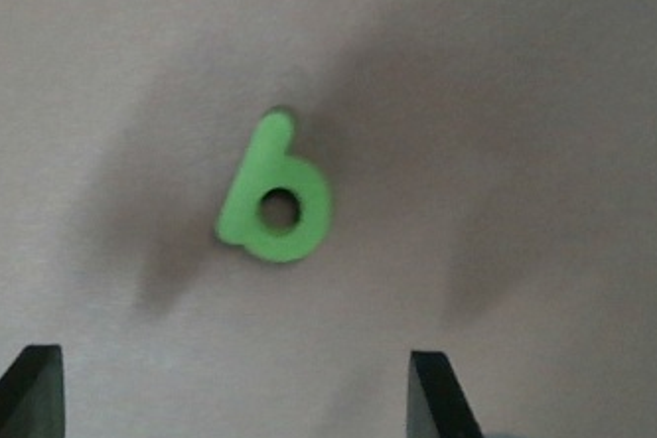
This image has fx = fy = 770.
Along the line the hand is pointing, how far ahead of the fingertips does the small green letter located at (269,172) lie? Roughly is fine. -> Around 2 cm
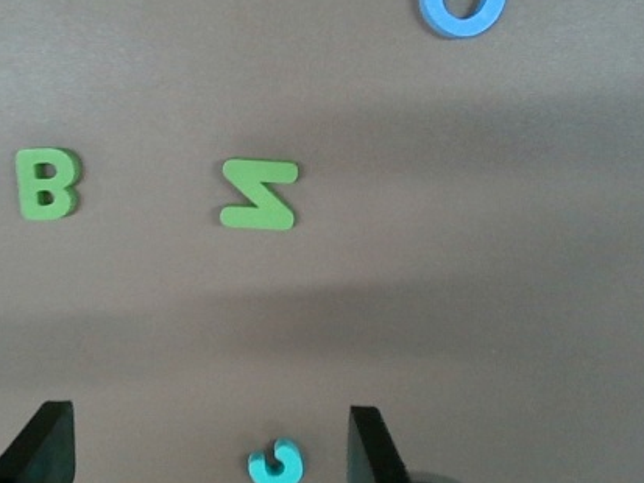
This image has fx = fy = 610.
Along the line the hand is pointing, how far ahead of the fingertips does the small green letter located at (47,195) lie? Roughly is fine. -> Around 11 cm
